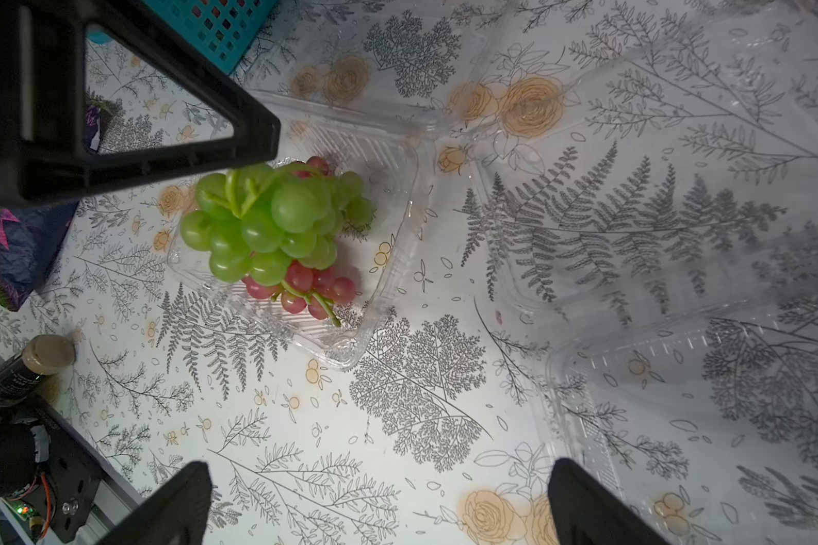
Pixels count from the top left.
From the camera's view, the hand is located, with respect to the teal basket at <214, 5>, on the right.
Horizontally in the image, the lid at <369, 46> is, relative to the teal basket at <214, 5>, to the right.
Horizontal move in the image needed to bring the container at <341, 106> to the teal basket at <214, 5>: left.
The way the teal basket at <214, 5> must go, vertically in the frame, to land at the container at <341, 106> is down.
